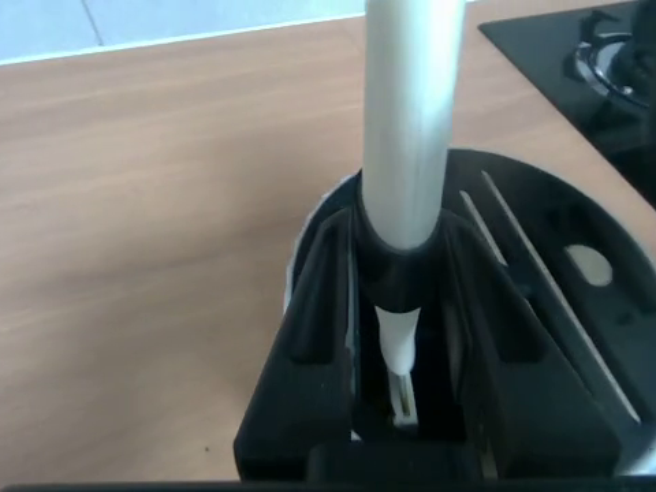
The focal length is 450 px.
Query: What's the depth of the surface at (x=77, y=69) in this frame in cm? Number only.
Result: 50.4
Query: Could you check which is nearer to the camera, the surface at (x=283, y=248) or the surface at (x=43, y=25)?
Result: surface at (x=283, y=248)
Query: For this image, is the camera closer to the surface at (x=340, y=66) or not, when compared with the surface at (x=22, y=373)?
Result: Nope.
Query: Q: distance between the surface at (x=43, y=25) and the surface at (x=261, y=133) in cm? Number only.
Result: 29.1
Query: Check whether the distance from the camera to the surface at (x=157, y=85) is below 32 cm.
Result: Nope.
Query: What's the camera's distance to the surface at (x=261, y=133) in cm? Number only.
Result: 45.9
